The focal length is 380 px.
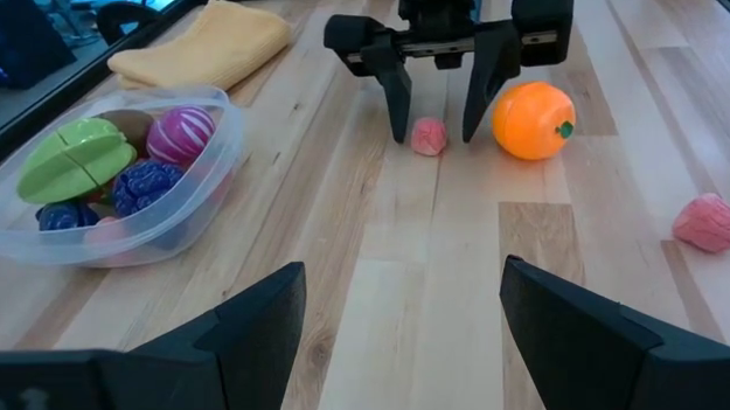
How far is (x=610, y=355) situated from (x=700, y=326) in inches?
7.33

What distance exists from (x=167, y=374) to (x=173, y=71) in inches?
17.32

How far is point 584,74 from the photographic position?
361mm

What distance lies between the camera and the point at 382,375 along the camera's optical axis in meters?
0.20

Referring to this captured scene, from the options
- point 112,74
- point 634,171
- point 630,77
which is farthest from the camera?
point 112,74

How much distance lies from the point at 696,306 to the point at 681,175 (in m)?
0.11

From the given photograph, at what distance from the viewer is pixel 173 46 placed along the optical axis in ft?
1.54

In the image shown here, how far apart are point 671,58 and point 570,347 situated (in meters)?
0.41

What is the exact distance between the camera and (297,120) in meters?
0.37

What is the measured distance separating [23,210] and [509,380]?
0.42m

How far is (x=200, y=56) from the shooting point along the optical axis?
44.3 cm

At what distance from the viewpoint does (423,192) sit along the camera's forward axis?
28.3 centimetres

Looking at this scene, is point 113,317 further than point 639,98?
No

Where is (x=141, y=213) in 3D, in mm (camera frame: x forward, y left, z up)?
(228, 135, -5)

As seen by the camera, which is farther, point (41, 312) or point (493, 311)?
point (41, 312)

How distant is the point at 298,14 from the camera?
576 millimetres

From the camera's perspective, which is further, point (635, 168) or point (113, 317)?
point (635, 168)

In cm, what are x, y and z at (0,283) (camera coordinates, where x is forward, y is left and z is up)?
(27.8, 27.1, -5.8)

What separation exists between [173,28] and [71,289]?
50.7 cm

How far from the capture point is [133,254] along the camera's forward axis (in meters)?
0.25

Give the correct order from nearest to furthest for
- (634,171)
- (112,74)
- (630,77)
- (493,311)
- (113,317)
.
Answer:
(493,311) < (113,317) < (634,171) < (630,77) < (112,74)

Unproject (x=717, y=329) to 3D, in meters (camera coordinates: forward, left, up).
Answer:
(0.189, -0.179, -0.063)

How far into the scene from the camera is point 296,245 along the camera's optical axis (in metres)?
0.27
